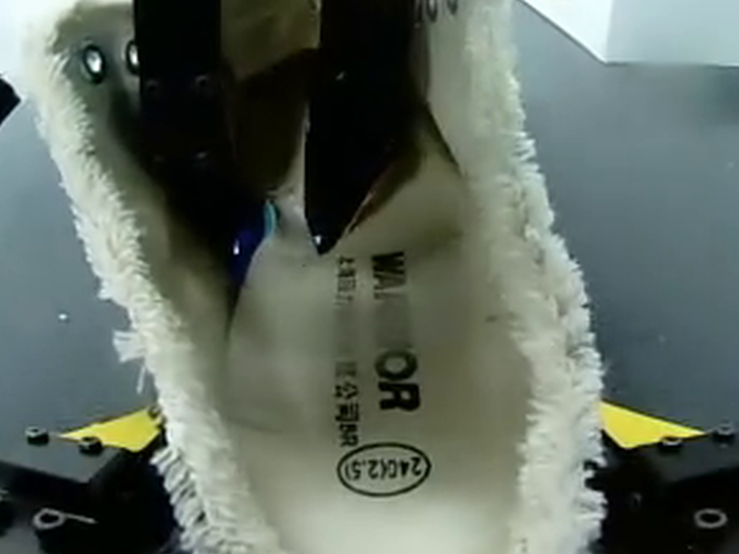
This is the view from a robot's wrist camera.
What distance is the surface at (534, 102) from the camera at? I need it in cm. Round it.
25cm
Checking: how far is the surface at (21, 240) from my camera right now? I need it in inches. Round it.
7in
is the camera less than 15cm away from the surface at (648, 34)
no
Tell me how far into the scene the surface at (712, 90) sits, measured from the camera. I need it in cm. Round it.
27cm
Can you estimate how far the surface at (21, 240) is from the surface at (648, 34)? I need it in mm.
360mm
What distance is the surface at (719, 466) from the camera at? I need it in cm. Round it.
7cm
